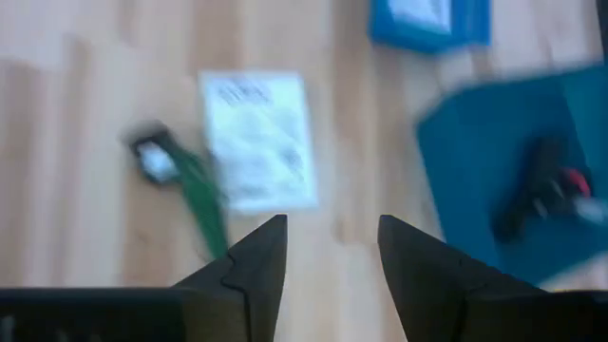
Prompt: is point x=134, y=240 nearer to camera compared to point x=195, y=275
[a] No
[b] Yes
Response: a

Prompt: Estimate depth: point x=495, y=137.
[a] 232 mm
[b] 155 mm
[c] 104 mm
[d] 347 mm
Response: d

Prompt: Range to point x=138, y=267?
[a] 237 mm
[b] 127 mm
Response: a

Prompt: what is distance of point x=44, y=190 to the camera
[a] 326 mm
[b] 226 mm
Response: b

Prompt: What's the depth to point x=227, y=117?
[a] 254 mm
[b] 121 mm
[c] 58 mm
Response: a

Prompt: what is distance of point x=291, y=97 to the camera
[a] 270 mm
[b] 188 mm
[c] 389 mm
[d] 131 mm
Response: a

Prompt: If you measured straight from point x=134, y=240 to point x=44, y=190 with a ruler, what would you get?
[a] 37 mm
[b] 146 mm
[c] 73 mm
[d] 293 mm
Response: c

